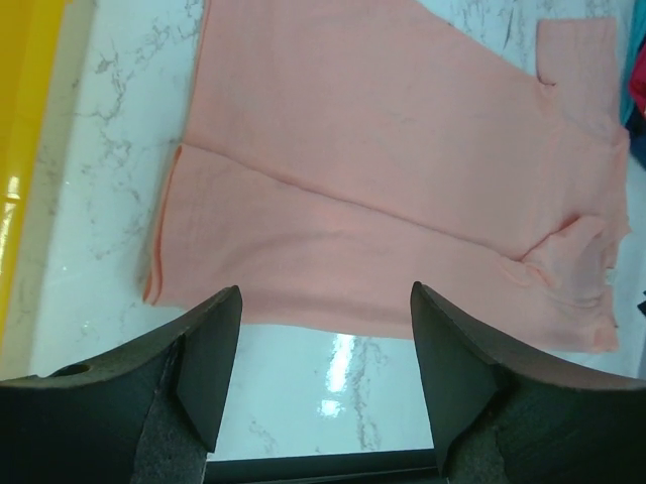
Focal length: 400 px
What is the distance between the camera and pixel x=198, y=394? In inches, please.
Roughly 3.9 in

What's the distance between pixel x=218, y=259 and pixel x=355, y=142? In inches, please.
Roughly 6.4 in

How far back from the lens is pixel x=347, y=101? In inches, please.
Roughly 14.0 in

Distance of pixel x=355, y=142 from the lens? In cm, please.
Roughly 36.3 cm

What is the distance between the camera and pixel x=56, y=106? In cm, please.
Roughly 25.0 cm

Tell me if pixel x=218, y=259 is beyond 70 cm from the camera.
No

